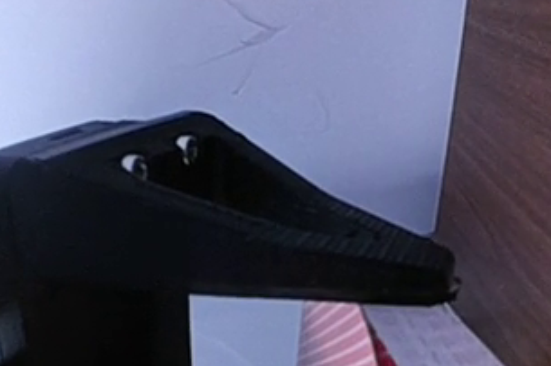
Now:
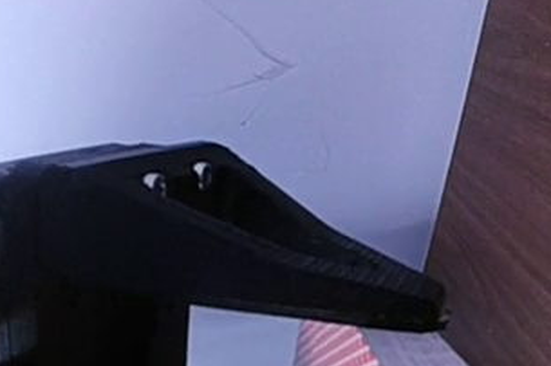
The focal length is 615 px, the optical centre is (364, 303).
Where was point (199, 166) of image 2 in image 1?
moved
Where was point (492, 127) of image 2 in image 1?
[489, 71]
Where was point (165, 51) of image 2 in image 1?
[147, 28]
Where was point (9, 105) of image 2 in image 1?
out of view
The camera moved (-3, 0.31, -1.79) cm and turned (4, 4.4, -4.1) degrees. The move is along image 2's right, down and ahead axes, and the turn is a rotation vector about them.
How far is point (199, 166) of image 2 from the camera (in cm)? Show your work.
In image 1: it moved, so can't triangulate
Depth by eye ≈ 13.6 cm
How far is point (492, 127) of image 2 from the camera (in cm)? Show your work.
In image 1: (489, 71)
Lens distortion: too large to triangulate
Depth by eye ≈ 45.3 cm
